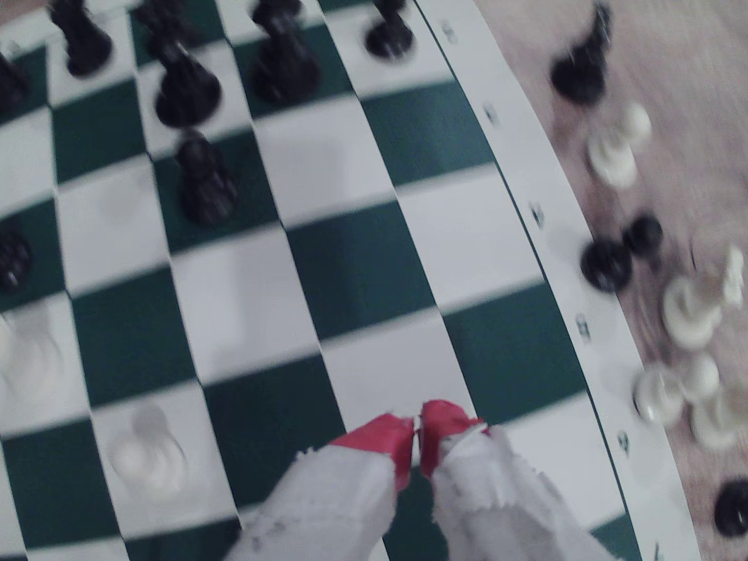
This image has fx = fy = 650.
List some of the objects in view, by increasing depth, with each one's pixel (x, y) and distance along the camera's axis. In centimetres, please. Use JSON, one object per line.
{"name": "white chess piece", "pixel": [154, 466], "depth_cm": 16.0}
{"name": "black chess piece", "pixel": [643, 237], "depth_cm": 17.4}
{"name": "white chess piece", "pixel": [693, 308], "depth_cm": 18.1}
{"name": "white chess piece", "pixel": [661, 391], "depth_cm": 18.3}
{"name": "black chess piece", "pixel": [606, 264], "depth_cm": 18.9}
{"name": "black chess piece", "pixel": [209, 196], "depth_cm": 19.0}
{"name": "black chess piece", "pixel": [285, 70], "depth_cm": 19.8}
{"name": "black chess piece", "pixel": [89, 48], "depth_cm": 20.0}
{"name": "white chess piece", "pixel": [611, 157], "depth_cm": 20.4}
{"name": "black chess piece", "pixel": [578, 76], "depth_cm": 20.9}
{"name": "black chess piece", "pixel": [391, 38], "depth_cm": 20.9}

